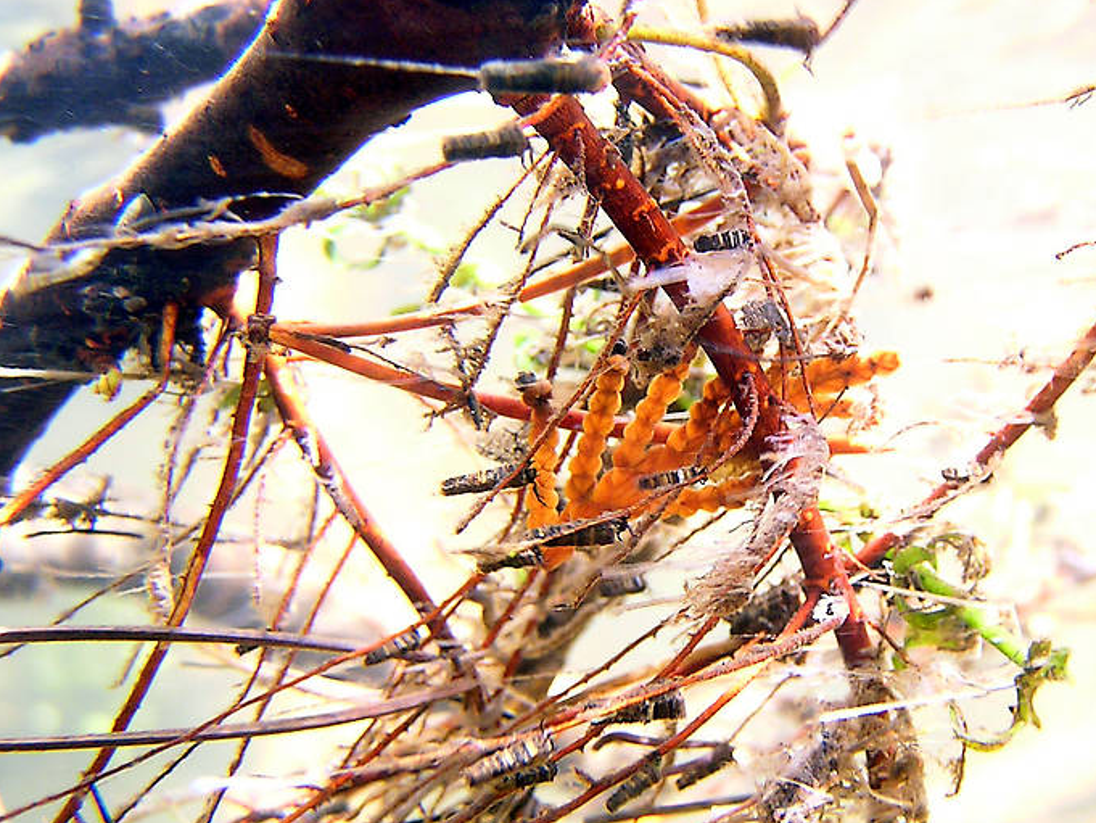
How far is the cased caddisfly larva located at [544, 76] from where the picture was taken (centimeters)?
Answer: I'd estimate 7.9 cm.
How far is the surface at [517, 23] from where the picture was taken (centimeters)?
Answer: I'd estimate 8.4 cm.
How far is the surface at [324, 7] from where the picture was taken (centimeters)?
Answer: I'd estimate 8.5 cm.
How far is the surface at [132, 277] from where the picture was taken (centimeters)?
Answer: I'd estimate 10.7 cm.
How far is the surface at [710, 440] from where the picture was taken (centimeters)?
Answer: I'd estimate 11.1 cm.
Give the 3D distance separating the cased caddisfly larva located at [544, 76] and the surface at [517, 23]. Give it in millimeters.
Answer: roughly 9 mm
